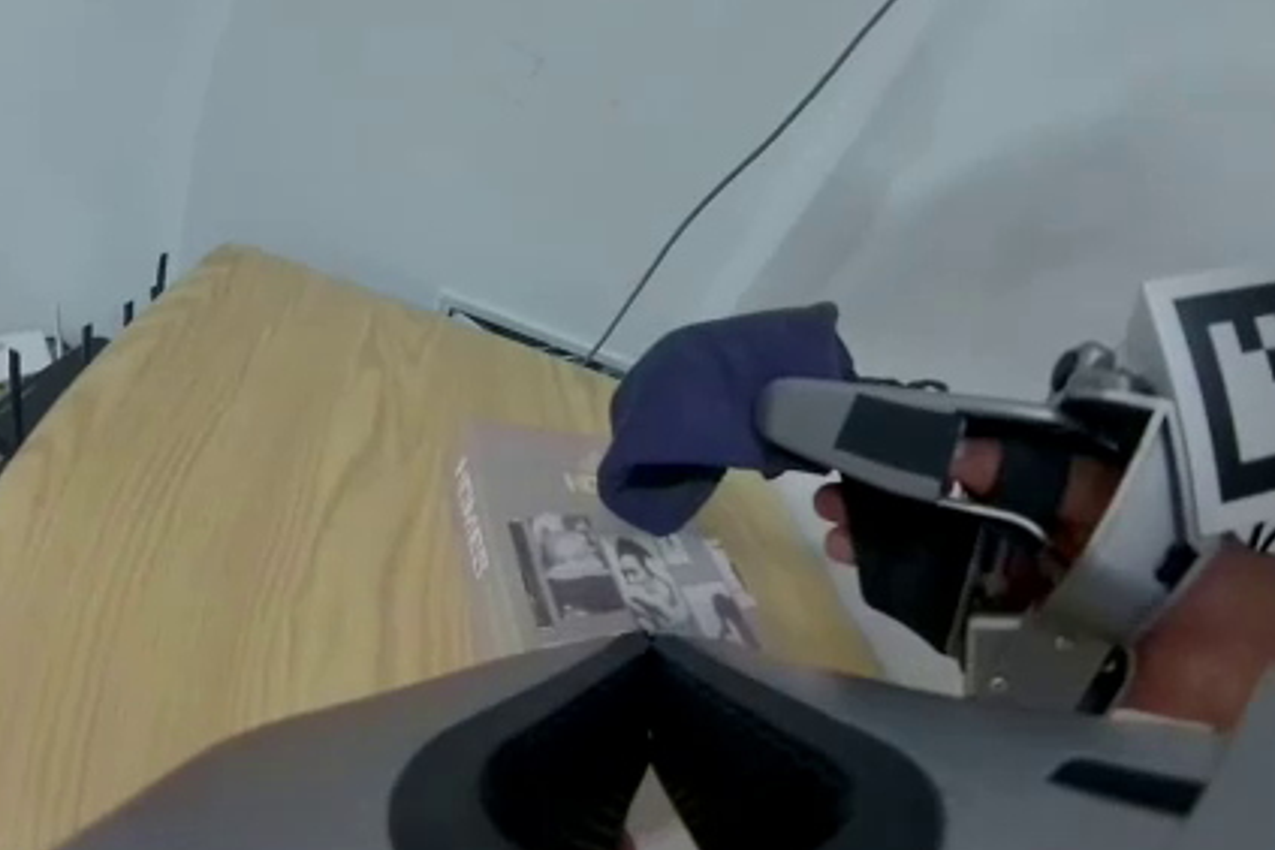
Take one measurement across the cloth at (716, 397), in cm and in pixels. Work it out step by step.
Real span ≈ 6.1 cm
Edge pixels: (688, 328), (744, 467)
Apparent span = √((744 - 688)² + (467 - 328)²) = 150 px
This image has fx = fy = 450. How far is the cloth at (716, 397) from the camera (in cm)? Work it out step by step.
Depth = focal length × real span / apparent span = 450 × 6.1 / 150 = 18.3 cm
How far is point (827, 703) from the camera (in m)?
0.071
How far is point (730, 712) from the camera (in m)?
0.076
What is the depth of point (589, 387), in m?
0.455
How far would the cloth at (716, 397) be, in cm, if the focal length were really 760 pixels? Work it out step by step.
Depth = focal length × real span / apparent span = 760 × 6.1 / 150 = 30.9 cm
